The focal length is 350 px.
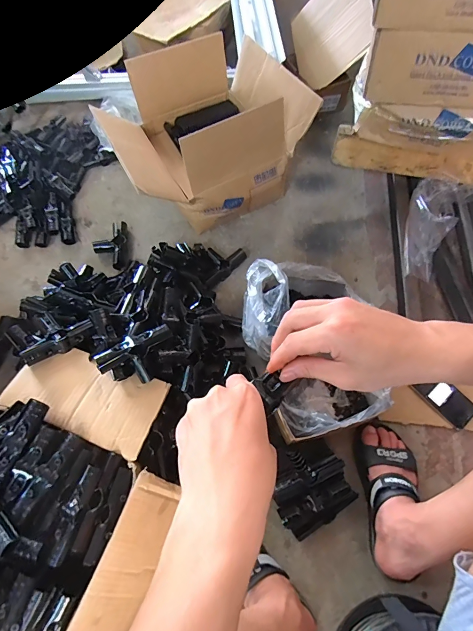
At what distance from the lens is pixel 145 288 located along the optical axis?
2.298 ft

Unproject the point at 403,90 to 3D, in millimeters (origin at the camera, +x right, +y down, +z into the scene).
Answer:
(353, -478, 736)

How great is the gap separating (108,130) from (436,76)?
0.70m

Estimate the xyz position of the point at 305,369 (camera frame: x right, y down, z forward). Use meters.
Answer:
(0.064, 0.050, 0.322)

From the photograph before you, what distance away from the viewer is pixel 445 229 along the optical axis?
0.73 metres

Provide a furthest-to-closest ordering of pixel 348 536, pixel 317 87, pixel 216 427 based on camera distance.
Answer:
pixel 317 87
pixel 348 536
pixel 216 427

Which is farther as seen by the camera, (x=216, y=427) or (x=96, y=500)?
(x=96, y=500)

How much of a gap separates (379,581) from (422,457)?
9.22 inches

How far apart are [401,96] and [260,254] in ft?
1.49

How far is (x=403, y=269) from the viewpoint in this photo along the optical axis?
0.84 meters

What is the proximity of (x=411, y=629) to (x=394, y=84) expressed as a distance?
36.48 inches

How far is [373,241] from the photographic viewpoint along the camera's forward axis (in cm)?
93.8

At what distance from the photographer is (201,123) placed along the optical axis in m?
1.00

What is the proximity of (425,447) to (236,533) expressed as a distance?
0.63 metres

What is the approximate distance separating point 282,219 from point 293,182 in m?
0.15

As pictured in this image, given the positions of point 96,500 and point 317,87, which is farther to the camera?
point 317,87

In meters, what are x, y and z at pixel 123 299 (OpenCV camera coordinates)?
(-0.223, -0.032, 0.689)

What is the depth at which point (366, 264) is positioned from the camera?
0.90m

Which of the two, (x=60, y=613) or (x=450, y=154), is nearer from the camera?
(x=60, y=613)

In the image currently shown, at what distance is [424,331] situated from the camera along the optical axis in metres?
0.29

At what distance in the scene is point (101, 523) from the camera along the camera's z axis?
0.51 m

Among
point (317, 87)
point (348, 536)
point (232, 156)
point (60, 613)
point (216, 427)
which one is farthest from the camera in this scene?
point (317, 87)

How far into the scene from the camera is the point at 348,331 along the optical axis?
0.28 m
